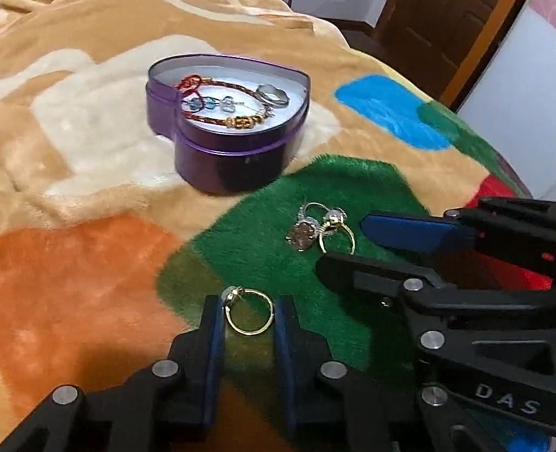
camera-to-surface at (97,304) distance (cm): 10
line length the surface at (295,246) to the surface at (74,298) (cm): 10
the surface at (9,233)-the surface at (65,127) closer to camera: surface at (9,233)
direct distance the surface at (9,233)–the surface at (97,304) (cm): 5
real distance the surface at (65,127) to the surface at (244,284) (cm): 14
closer to camera (the surface at (295,246) vs the surface at (74,298)): surface at (74,298)
